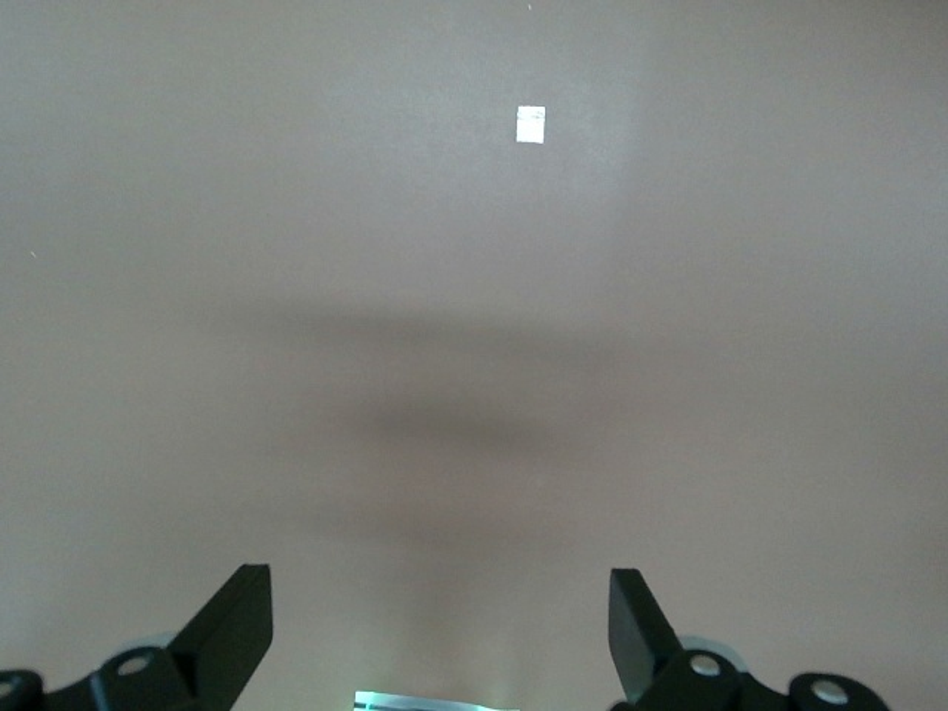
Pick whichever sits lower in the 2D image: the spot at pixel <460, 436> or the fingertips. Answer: the fingertips
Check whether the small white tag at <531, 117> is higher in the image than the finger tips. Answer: yes
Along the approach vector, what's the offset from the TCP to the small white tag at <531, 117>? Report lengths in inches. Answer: 14.2 inches
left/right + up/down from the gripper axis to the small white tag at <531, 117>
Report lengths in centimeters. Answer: 5.5 centimeters to the right, 24.5 centimeters up
